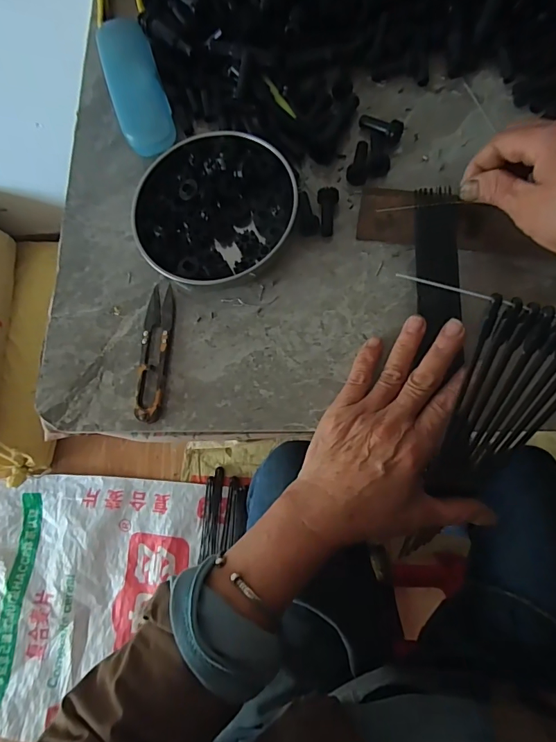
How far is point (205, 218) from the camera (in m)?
0.346
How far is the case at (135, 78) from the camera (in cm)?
39.6
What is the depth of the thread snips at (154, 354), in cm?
34.9
